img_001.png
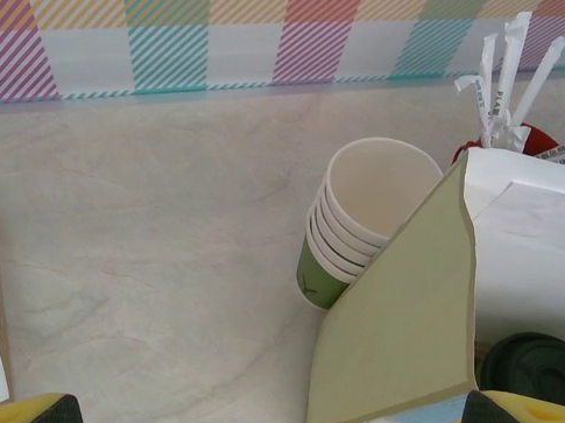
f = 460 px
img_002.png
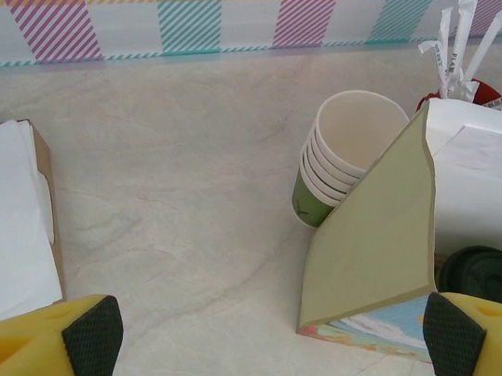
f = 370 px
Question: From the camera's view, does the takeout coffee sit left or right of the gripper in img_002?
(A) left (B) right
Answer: (B) right

